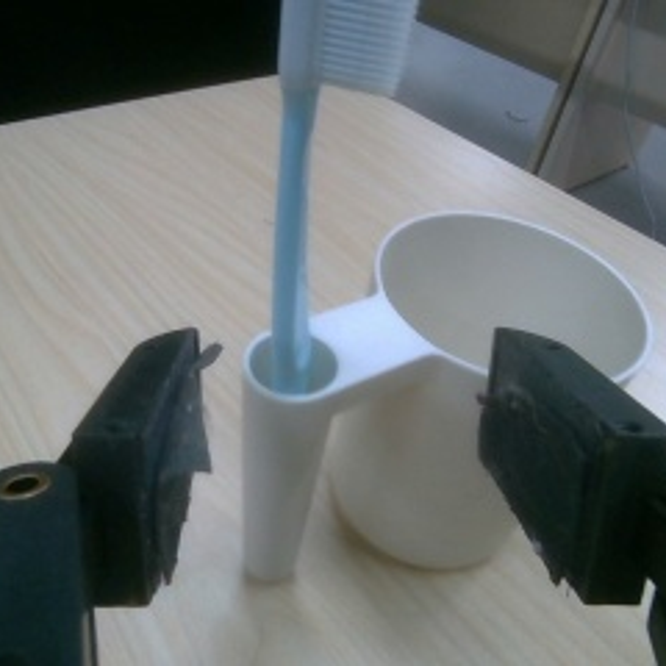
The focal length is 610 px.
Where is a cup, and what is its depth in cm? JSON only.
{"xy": [475, 270], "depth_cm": 19.6}
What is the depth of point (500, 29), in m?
1.904
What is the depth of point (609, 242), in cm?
37.5
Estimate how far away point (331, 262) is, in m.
0.334
